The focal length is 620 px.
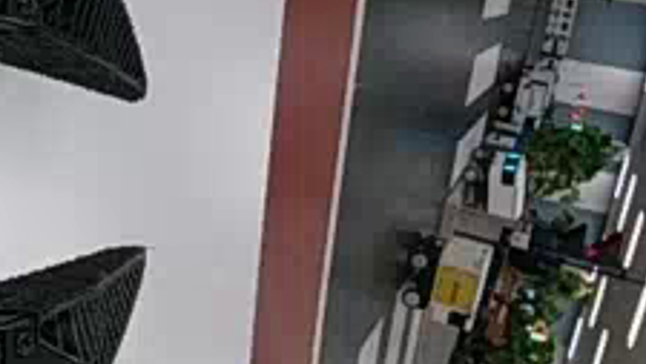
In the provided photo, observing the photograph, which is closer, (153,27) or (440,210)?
(153,27)

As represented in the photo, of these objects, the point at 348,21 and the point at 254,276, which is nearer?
the point at 254,276

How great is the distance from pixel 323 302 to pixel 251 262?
3214 millimetres

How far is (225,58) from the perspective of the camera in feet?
1.32

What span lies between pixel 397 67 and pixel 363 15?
33.40 inches

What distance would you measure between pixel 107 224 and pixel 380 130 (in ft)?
11.85

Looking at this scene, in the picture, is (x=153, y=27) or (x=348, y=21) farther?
(x=348, y=21)

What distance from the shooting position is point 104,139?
321 millimetres

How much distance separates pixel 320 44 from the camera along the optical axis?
274.7cm

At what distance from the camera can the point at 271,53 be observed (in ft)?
1.50

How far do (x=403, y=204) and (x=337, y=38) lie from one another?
2263mm

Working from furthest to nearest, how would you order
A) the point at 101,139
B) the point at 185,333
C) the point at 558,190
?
the point at 558,190, the point at 185,333, the point at 101,139

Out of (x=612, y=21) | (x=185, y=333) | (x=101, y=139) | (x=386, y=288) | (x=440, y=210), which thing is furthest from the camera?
(x=612, y=21)

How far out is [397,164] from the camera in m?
4.51

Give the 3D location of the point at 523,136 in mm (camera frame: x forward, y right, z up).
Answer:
(8984, 2965, 680)

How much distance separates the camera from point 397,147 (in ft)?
14.41

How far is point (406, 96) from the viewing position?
428.6 cm

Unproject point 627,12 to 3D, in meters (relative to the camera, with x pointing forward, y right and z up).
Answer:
(12.921, 6.568, 3.662)

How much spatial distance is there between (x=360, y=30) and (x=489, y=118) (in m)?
5.96

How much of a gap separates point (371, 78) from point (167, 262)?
319.3cm

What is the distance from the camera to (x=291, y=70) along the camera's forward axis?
2.56 metres

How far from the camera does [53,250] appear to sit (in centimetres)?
30.9

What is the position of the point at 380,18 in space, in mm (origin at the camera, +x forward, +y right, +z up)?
(3388, 319, 900)
